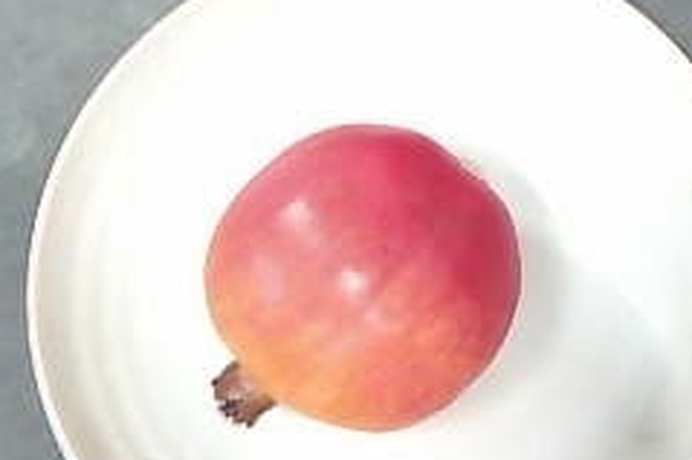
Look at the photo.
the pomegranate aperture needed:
3.1 inches
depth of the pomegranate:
12.1 inches
